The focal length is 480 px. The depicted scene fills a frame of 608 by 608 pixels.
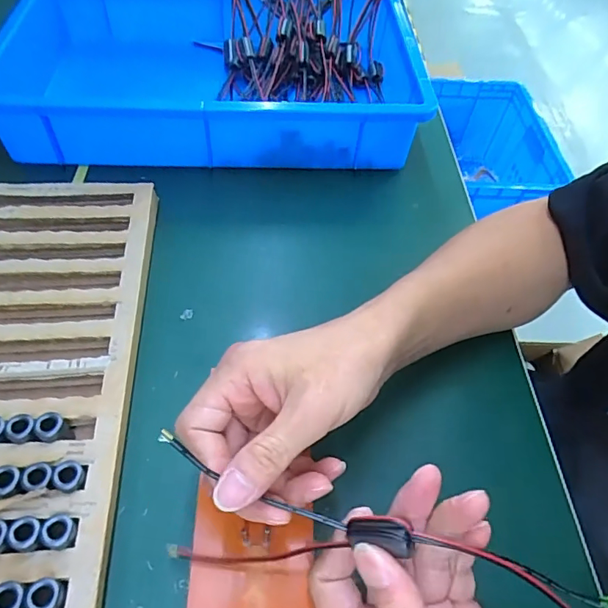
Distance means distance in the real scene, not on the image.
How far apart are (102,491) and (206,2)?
21.30 inches

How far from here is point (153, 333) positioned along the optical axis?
1.213 ft

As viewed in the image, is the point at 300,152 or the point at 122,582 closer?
the point at 122,582

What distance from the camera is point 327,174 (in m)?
0.51

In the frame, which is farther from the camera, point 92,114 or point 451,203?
point 451,203

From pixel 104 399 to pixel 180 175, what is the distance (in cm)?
25.6

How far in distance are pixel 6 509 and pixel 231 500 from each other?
142 millimetres

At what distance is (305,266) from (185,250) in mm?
110

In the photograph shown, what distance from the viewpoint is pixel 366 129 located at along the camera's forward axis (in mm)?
463

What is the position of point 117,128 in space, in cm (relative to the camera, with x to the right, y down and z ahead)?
(-17.0, -16.0, 44.1)

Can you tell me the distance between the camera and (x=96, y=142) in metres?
0.46

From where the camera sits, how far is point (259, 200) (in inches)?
18.83

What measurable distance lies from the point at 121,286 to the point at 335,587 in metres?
0.26

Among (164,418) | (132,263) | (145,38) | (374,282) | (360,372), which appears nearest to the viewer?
(360,372)

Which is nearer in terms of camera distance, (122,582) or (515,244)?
(122,582)

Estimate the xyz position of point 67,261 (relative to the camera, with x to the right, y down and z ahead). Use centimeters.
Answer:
(-19.2, -3.5, 38.7)

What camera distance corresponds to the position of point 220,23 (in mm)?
580

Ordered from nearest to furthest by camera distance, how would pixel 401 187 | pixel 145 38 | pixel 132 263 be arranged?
pixel 132 263, pixel 401 187, pixel 145 38

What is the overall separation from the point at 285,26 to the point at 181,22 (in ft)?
0.42

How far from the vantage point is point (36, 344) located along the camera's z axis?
34.8 cm

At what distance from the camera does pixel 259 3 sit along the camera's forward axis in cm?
57.5

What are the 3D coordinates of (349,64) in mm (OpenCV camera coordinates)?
(53, -279, 576)

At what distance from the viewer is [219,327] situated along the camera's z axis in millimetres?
395
